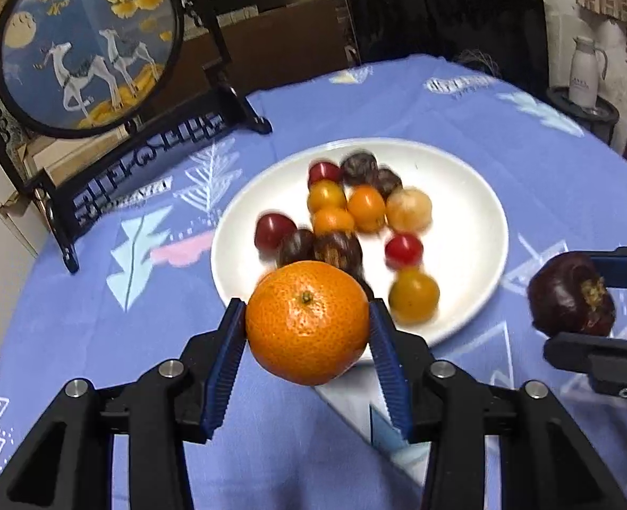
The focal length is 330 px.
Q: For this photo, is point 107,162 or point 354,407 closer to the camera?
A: Point 354,407
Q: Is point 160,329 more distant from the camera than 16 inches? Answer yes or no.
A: No
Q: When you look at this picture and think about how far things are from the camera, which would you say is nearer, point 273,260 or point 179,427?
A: Point 179,427
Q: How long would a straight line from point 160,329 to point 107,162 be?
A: Around 11.8 inches
